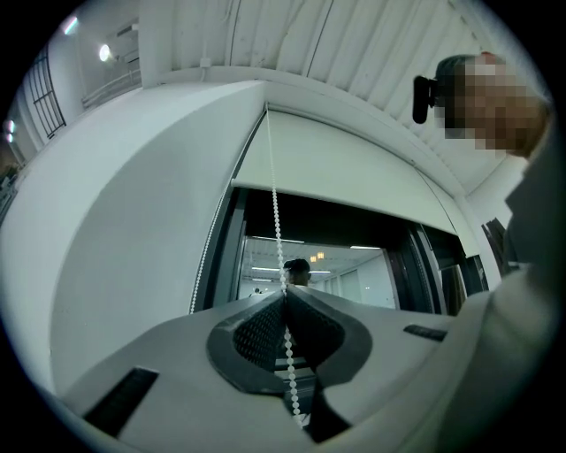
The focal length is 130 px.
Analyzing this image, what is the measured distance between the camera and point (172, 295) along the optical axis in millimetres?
153

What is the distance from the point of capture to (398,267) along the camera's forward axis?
54.5cm

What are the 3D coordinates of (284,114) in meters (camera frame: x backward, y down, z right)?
(-0.824, -0.817, 0.010)

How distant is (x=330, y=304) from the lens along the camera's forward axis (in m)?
0.071

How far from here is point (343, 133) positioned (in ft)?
2.922

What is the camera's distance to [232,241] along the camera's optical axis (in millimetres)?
327

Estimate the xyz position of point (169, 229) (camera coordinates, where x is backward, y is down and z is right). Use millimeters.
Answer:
(-150, 7, -155)

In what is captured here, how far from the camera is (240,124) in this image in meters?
0.381

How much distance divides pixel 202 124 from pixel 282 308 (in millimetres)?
282

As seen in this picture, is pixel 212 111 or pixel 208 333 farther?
pixel 212 111

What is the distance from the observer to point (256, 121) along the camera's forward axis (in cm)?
64.0

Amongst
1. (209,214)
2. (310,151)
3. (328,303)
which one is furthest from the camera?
(310,151)

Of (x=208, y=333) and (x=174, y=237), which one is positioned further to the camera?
(x=174, y=237)

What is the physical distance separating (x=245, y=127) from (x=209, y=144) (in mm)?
340

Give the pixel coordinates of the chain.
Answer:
(276, 222)

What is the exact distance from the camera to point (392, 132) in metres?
0.915

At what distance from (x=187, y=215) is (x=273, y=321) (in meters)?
0.207

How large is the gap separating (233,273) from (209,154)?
0.269 m
